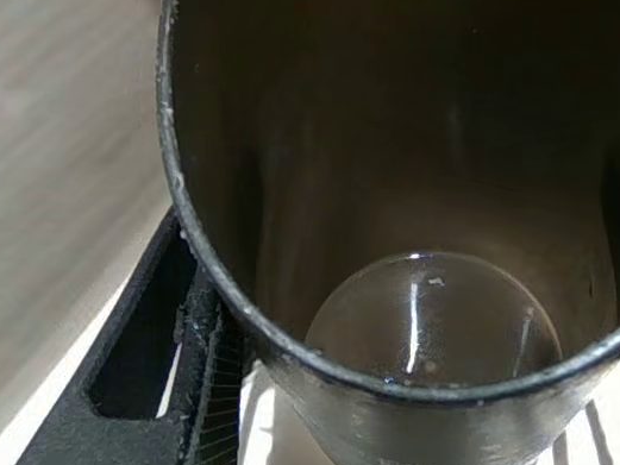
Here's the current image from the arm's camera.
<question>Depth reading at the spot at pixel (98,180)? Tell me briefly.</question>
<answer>20.7 cm or so.</answer>
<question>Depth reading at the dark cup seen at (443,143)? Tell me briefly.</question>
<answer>12.3 cm or so.</answer>
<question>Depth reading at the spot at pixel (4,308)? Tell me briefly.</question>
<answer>19.0 cm or so.</answer>
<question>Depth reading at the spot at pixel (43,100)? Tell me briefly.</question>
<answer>18.4 cm or so.</answer>
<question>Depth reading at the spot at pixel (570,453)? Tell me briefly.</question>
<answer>16.2 cm or so.</answer>
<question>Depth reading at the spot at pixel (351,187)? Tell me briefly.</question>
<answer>12.9 cm or so.</answer>
